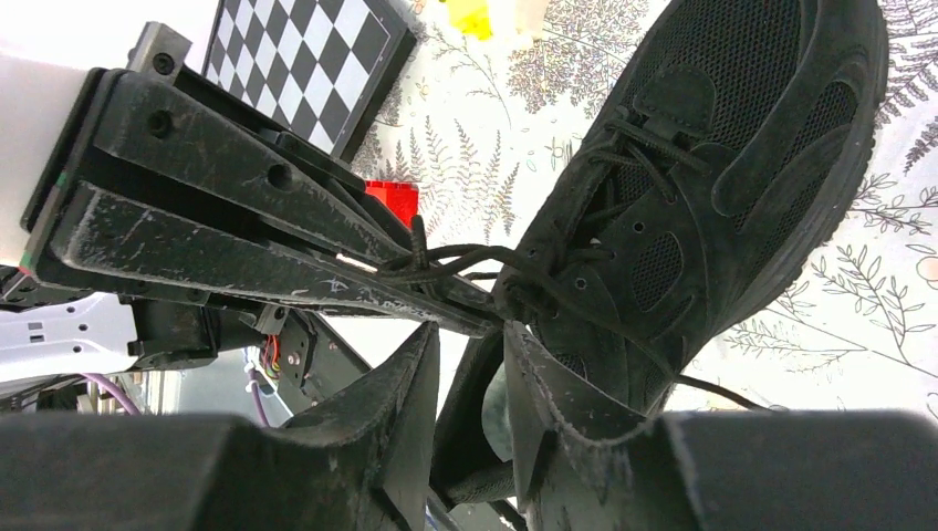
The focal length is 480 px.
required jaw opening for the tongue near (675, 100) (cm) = 2.9
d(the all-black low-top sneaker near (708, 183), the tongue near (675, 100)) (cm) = 3.3
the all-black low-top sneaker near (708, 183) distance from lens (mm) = 173
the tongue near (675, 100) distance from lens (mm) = 176
